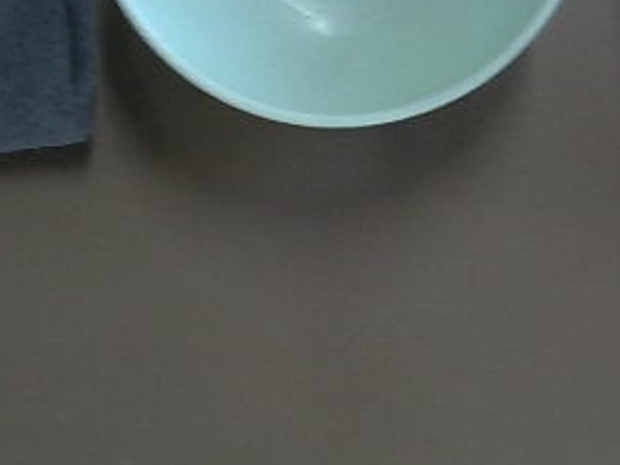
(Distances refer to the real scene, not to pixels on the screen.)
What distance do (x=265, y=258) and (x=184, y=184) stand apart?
35 millimetres

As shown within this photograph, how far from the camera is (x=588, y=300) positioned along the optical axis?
32.3 cm

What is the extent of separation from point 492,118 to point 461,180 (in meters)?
0.022

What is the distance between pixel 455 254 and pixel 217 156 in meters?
0.083

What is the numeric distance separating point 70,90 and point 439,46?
0.385ft

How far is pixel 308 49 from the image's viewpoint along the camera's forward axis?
0.310 meters

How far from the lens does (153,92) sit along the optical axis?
0.325 m

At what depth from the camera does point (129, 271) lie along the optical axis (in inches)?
12.79

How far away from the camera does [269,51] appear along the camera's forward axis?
303 mm

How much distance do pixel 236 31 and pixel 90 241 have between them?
8.2 centimetres

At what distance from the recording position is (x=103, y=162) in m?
0.325

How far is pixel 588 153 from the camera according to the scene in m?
0.323

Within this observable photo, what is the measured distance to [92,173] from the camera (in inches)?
12.80

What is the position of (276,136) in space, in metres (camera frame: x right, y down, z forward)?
(-0.011, -0.031, 0.324)

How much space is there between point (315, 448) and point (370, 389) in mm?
26

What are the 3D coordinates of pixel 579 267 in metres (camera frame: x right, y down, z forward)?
(0.087, 0.011, 0.323)

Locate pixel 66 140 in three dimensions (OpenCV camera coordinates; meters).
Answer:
(-0.077, -0.029, 0.322)

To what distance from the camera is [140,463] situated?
325 millimetres
